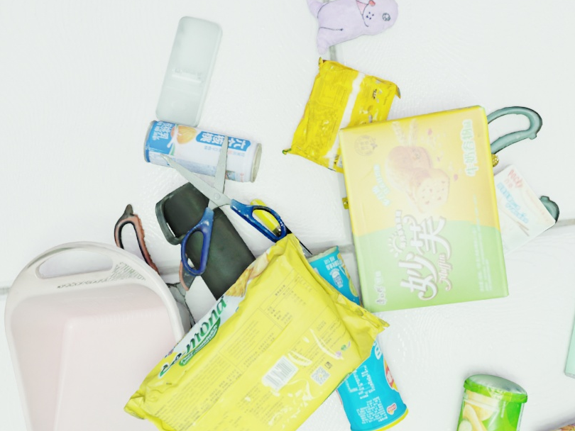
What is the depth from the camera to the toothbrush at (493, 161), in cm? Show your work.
Edge pixels: (342, 202), (498, 157)
Physical size parallel to the image plane ≈ 19.4 cm
Size in the image = sqrt((498 - 342)^2 + (202 - 157)^2) = 162 px
Focal length ≈ 650 px
Distance from the camera = focal length * physical size / size in the image = 650 * 19.4 / 162 = 77.8 cm
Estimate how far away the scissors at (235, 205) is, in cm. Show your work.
Edge pixels: (227, 137), (273, 242)
Physical size parallel to the image plane ≈ 12.7 cm
Size in the image = sqrt((273 - 227)^2 + (242 - 137)^2) = 115 px
Distance from the camera = focal length * physical size / size in the image = 650 * 12.7 / 115 = 71.8 cm
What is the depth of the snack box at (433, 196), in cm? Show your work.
Edge pixels: (412, 117), (435, 305)
Physical size parallel to the image plane ≈ 21.1 cm
Size in the image = sqrt((435 - 412)^2 + (305 - 117)^2) = 189 px
Distance from the camera = focal length * physical size / size in the image = 650 * 21.1 / 189 = 72.6 cm
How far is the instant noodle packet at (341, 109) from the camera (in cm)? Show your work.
Edge pixels: (361, 72), (324, 167)
Physical size parallel to the image plane ≈ 12.2 cm
Size in the image = sqrt((361 - 324)^2 + (167 - 72)^2) = 102 px
Distance from the camera = focal length * physical size / size in the image = 650 * 12.2 / 102 = 77.7 cm
